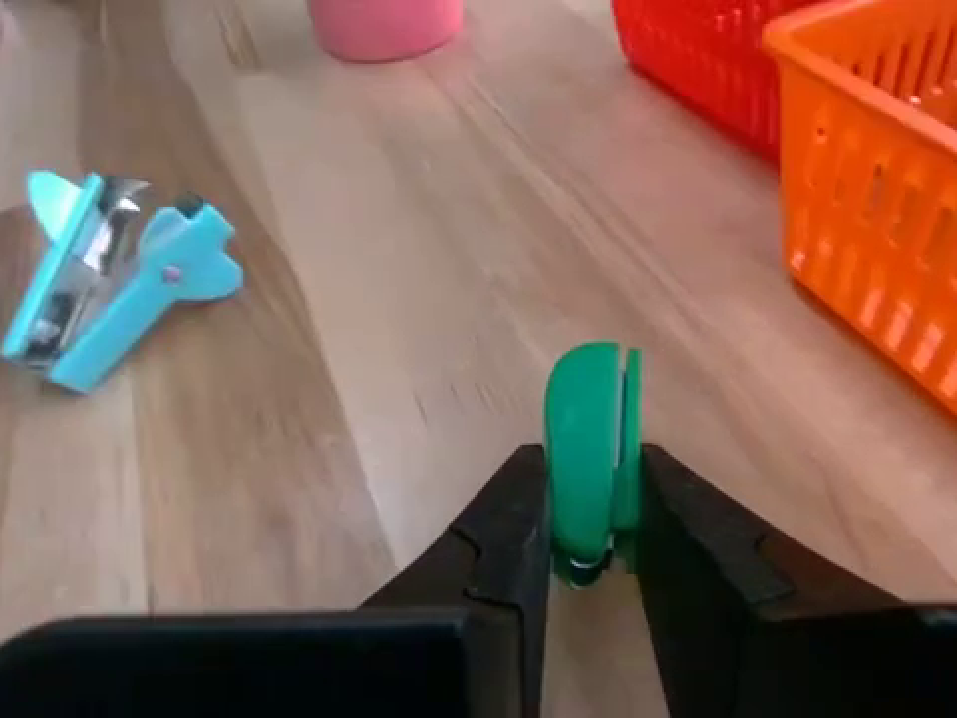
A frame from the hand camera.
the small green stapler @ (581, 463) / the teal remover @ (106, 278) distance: 13cm.
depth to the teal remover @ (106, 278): 16cm.
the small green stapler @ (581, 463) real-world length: 4cm.
